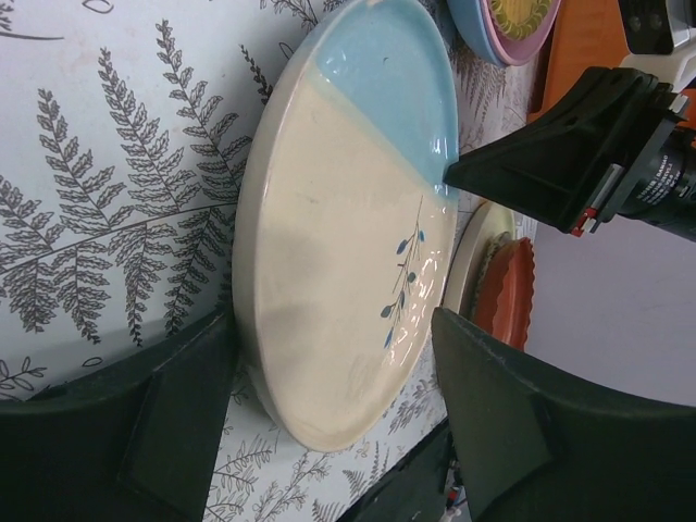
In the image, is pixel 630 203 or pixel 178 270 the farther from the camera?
pixel 630 203

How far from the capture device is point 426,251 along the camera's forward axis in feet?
0.908

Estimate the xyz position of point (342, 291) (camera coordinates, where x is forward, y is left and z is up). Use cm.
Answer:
(19.7, -0.1, -1.2)

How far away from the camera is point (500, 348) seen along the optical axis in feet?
0.337

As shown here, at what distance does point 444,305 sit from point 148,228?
10.87 inches

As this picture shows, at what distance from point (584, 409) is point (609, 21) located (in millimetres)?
528

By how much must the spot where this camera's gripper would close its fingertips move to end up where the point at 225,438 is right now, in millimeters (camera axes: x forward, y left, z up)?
(13, 42, -48)

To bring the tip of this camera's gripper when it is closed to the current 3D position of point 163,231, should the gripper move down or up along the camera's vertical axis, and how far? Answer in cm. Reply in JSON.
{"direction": "up", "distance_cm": 2.8}

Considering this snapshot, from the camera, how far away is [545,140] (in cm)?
26.0

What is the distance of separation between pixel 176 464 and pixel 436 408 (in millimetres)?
348

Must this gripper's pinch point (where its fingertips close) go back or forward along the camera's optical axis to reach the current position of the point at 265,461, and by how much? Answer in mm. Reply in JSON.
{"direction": "forward", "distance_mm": 37}

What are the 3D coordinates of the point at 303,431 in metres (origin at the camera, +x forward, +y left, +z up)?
(0.176, 0.015, -0.069)

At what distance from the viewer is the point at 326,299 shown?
18.8 centimetres

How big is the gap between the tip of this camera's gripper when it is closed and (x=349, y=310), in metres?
0.058

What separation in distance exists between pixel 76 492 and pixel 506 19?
0.292m

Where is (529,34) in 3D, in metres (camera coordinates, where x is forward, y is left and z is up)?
(0.285, -0.128, 0.156)

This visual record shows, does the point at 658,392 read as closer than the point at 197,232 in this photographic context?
No

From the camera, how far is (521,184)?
272 millimetres

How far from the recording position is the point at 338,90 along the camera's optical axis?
0.164 metres

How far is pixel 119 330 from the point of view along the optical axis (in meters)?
0.117

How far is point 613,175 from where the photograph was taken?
24.8 centimetres

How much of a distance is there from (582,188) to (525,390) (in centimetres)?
23.0

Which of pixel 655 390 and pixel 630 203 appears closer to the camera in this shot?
pixel 630 203

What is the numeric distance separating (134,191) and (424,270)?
200mm

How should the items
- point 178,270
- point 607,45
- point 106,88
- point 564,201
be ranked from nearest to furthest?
1. point 106,88
2. point 178,270
3. point 564,201
4. point 607,45

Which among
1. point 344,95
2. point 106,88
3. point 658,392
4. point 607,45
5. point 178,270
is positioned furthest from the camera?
point 658,392

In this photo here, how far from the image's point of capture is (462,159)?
27.5 cm
